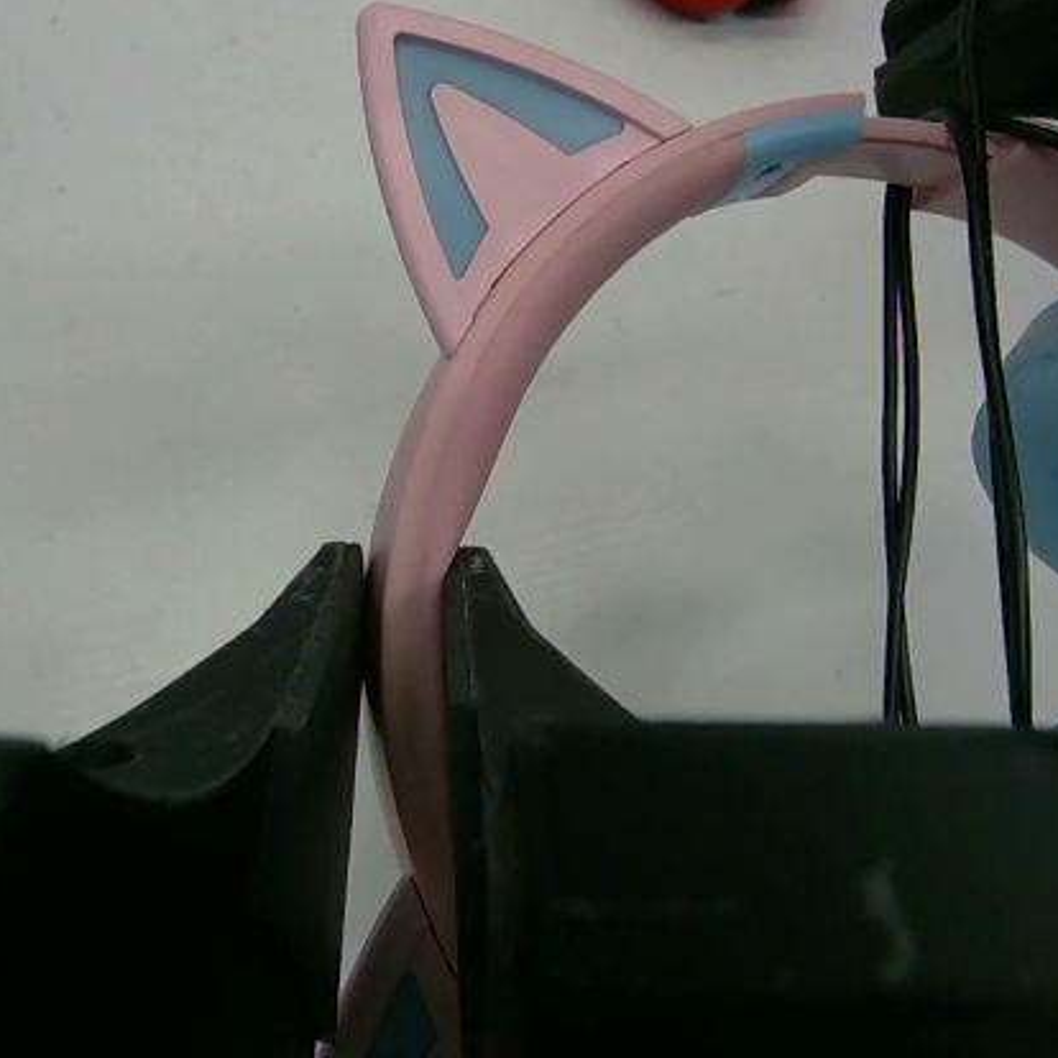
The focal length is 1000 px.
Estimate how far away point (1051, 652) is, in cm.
41.0
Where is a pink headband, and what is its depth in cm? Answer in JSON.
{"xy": [530, 175], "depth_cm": 14.3}
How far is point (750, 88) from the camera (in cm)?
51.8
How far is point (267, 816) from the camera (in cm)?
6.7
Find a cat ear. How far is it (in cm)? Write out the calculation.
Position in the image: (491, 131)
Opposite edges: (360, 20), (550, 221)
Span in the image = sqrt((550 - 360)^2 + (221 - 20)^2) = 277 px
Real span: about 3.9 cm
Depth = focal length * real span / span in the image = 1000 * 3.9 / 277 = 14.1 cm
